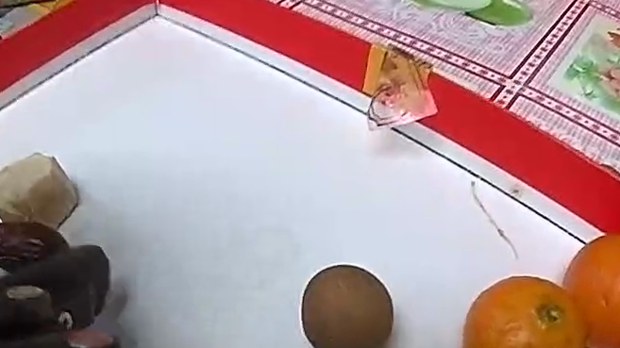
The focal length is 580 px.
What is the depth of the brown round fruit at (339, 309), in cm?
13.4
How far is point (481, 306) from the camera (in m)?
0.13
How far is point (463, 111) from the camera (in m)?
0.17
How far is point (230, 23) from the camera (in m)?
0.23
